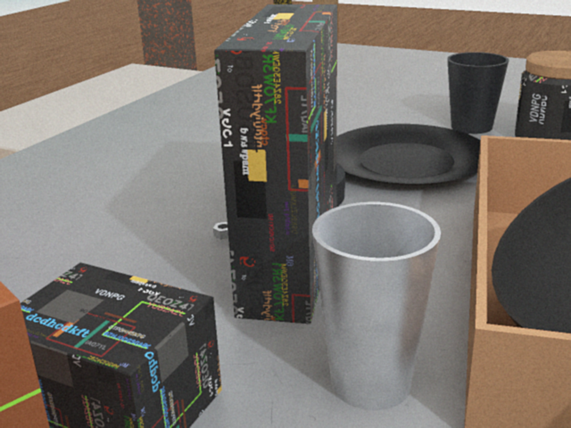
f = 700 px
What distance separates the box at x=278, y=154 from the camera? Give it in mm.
447 millimeters.
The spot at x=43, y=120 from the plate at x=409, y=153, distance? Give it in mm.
1255 millimeters.
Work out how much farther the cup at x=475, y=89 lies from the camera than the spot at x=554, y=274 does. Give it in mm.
314 millimeters.
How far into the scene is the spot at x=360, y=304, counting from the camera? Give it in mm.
380 millimeters.
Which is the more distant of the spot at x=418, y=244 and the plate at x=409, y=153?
The plate at x=409, y=153.
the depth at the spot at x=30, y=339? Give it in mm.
376 millimeters.
